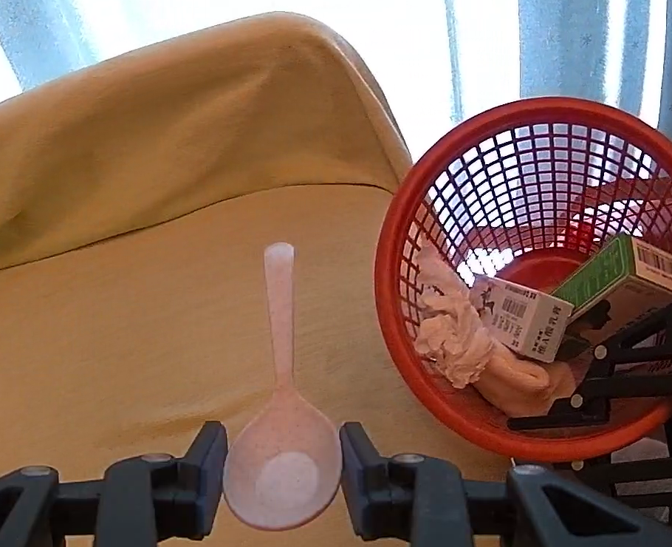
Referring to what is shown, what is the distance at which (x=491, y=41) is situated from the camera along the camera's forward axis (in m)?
0.673

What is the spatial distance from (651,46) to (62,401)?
974 mm

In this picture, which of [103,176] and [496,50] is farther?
[496,50]

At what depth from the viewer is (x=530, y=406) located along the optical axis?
0.279 metres

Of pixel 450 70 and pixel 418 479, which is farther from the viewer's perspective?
pixel 450 70

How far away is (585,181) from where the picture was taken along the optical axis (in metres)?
0.325

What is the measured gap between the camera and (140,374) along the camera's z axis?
390 mm

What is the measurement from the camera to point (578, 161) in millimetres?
319

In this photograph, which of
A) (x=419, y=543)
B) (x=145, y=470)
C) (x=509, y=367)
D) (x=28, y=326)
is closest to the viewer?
(x=419, y=543)

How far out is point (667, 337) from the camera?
219 millimetres

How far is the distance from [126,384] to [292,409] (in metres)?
0.290

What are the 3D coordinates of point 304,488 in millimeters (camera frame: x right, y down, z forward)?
(-7, 53, 129)

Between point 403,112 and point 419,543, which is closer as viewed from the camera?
point 419,543

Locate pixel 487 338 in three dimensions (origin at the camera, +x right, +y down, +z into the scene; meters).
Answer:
(0.084, 0.035, 0.295)

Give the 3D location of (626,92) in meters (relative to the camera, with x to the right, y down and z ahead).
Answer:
(0.502, -0.314, 0.810)

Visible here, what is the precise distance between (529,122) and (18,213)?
44.9 cm

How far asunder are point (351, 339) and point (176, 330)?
14.1cm

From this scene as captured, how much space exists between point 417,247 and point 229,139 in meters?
0.274

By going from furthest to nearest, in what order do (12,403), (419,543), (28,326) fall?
(28,326) → (12,403) → (419,543)

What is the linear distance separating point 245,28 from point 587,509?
473 mm

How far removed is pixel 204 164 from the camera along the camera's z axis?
51.4 centimetres

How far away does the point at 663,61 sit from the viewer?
2.561ft

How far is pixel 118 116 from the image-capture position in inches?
17.83
